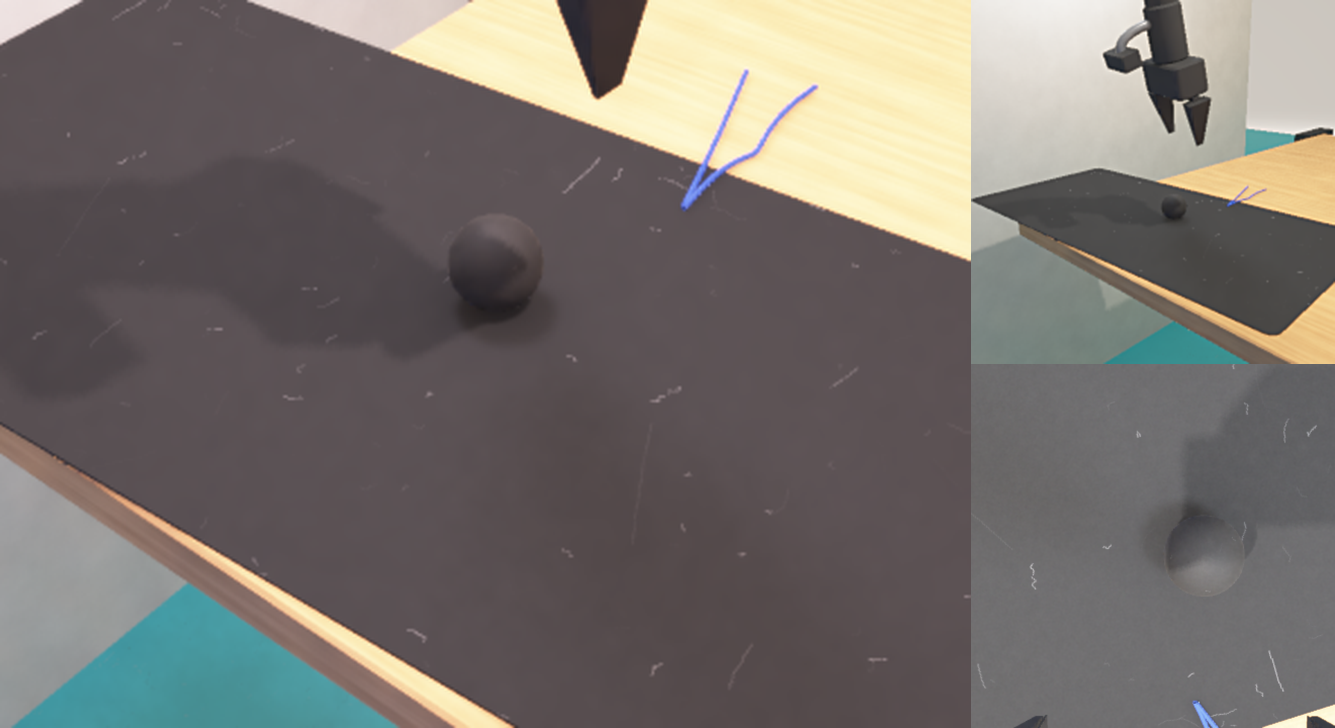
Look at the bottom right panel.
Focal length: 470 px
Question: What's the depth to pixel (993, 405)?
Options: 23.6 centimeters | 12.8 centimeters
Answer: 23.6 centimeters

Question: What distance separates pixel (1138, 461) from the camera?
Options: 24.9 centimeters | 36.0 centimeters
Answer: 24.9 centimeters

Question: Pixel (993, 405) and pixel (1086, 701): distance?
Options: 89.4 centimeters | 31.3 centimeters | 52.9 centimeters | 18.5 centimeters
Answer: 18.5 centimeters

